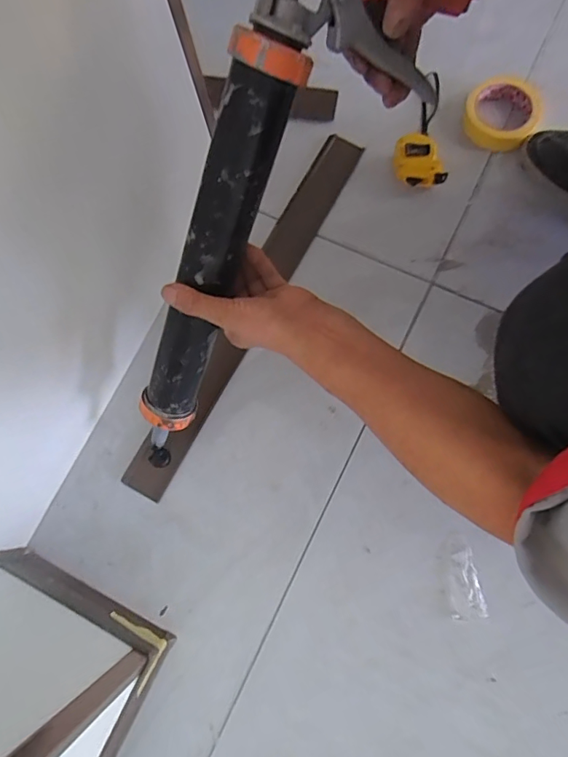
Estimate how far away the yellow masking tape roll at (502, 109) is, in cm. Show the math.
Opposite edges: (463, 115), (542, 114)
Real span ~ 11.4 cm
Span in the image = sqrt((542 - 463)**2 + (115 - 114)**2) = 79 px
Focal length ~ 480 px
Distance from the camera = focal length * real span / span in the image = 480 * 11.4 / 79 = 69.3 cm
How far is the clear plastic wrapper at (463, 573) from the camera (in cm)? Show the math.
Opposite edges: (451, 536), (474, 619)
Real span ~ 10.1 cm
Span in the image = sqrt((474 - 451)**2 + (619 - 536)**2) = 86 px
Distance from the camera = focal length * real span / span in the image = 480 * 10.1 / 86 = 56.4 cm
